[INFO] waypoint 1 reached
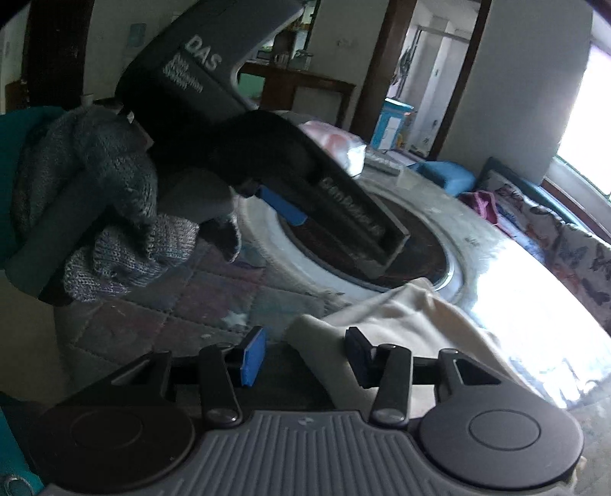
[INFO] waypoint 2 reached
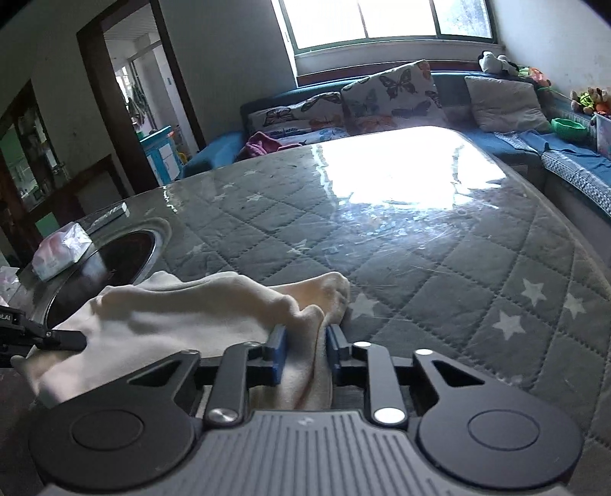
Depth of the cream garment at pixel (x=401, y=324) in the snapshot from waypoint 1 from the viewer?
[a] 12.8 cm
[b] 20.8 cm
b

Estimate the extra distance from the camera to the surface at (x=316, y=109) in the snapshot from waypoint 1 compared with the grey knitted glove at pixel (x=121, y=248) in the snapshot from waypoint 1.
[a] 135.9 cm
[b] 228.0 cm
b

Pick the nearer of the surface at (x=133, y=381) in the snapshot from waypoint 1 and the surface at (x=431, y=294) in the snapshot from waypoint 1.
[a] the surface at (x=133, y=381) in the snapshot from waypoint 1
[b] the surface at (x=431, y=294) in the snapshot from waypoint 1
a

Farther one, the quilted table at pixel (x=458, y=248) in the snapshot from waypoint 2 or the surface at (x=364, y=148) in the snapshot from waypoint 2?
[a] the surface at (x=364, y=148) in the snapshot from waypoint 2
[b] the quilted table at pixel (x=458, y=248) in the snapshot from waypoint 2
a

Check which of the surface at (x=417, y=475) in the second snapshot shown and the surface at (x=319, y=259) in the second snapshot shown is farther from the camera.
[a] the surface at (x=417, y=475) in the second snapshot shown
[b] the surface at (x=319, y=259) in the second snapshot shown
b

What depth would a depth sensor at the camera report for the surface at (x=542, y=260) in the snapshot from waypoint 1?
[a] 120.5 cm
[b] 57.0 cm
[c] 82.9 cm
a

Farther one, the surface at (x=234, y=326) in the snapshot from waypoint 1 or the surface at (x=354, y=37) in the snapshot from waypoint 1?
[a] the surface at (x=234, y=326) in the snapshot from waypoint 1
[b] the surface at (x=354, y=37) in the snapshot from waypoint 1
b

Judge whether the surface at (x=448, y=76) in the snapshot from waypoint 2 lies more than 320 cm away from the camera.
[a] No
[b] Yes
a

